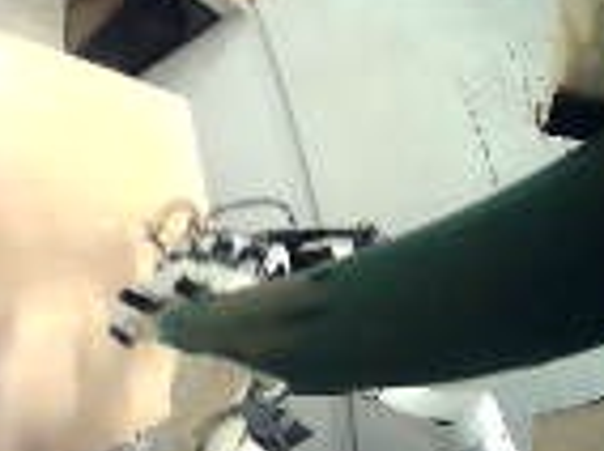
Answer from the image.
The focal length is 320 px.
Is the spot at (x=461, y=155) further back in the scene than the spot at (x=40, y=231)? Answer: Yes.
What margin of depth does the spot at (x=333, y=61) have over the spot at (x=185, y=146)? Answer: 0.363 metres.
Distance of the spot at (x=185, y=146) relative to the spot at (x=78, y=444)? Answer: 0.713 metres.
how far away is the spot at (x=333, y=61) from the spot at (x=487, y=91) Answer: 0.557 metres.
